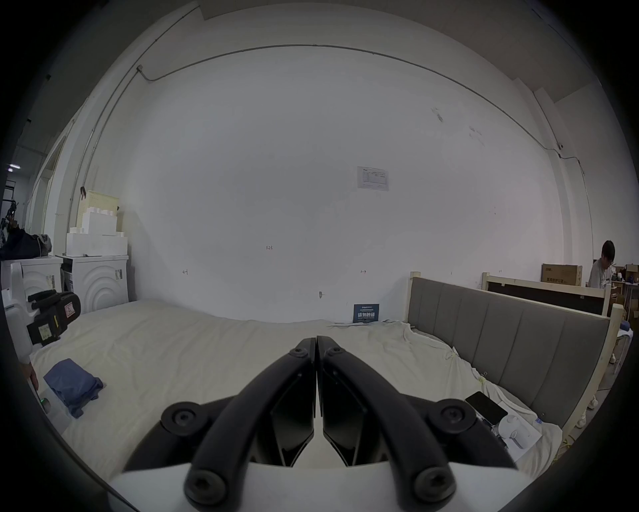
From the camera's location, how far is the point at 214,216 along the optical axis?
1151 mm

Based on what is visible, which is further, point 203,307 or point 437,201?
point 437,201

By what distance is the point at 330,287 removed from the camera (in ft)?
3.92

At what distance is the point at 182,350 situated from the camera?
1.899 ft

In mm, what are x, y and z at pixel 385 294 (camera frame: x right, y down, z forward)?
(443, 256, 1212)

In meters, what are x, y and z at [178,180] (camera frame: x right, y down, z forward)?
(-1.105, -0.589, 1.129)

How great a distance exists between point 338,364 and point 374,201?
4.133ft

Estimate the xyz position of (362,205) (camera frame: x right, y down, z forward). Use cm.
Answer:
(28.3, -33.5, 120.3)

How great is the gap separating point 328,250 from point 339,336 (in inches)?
20.97

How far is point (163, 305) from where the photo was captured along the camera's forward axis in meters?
1.04

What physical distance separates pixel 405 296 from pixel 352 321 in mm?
413

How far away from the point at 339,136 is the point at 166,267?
63.55 inches

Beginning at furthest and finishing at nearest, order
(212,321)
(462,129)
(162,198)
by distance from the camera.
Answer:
1. (462,129)
2. (162,198)
3. (212,321)

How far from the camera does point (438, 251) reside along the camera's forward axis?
4.039 ft

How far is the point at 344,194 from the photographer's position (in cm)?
119.6

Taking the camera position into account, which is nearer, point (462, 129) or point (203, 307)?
point (203, 307)

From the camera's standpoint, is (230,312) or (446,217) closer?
(230,312)

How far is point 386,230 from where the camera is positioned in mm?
1212

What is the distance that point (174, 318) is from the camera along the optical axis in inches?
34.53

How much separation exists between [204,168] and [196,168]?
0.275 ft

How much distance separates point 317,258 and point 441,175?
120.2 centimetres

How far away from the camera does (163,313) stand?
0.90 metres

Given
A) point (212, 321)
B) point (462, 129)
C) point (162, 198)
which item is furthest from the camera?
point (462, 129)
